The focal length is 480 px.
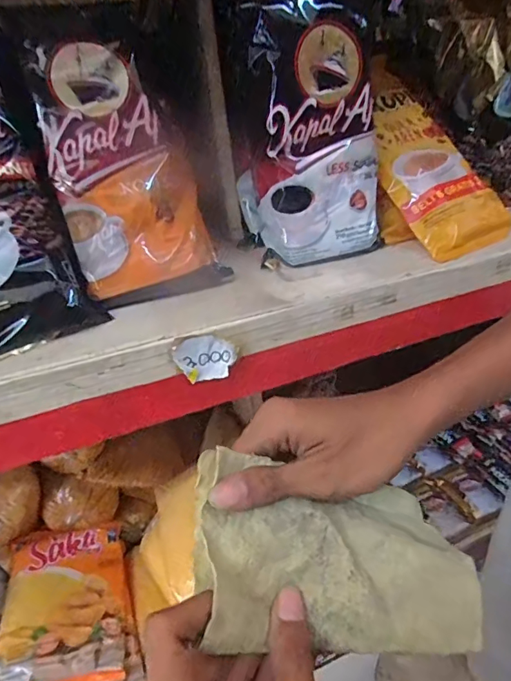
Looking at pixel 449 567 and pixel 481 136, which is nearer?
pixel 449 567

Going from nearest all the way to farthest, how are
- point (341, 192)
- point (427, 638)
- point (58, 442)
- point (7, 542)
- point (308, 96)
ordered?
point (427, 638)
point (58, 442)
point (308, 96)
point (341, 192)
point (7, 542)

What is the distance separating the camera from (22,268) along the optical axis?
33.4 cm

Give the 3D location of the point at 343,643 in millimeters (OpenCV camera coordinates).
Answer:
(43, 150, 228)

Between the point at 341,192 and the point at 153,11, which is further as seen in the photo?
the point at 341,192

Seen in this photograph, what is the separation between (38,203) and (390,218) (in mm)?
306

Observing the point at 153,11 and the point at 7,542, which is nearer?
the point at 153,11

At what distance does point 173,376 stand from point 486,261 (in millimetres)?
280

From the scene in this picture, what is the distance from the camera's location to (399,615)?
0.228m

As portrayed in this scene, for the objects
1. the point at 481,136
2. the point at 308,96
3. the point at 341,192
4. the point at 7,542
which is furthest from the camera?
the point at 7,542

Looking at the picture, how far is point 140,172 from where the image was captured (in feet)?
1.201

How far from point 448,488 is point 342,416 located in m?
0.517

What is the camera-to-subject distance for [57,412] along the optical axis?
1.043 feet

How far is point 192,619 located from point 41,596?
0.437 meters

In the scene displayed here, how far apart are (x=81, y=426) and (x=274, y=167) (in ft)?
0.810

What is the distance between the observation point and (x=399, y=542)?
9.89 inches

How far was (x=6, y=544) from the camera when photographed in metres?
0.616

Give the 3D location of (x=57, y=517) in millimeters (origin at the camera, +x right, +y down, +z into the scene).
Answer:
(-255, 231, 630)

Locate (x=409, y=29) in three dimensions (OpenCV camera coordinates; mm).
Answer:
(188, -377, 575)

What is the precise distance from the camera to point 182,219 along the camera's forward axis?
38.9cm

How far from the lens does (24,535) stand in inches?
24.30

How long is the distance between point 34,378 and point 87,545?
0.394 meters

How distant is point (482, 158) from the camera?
0.568m
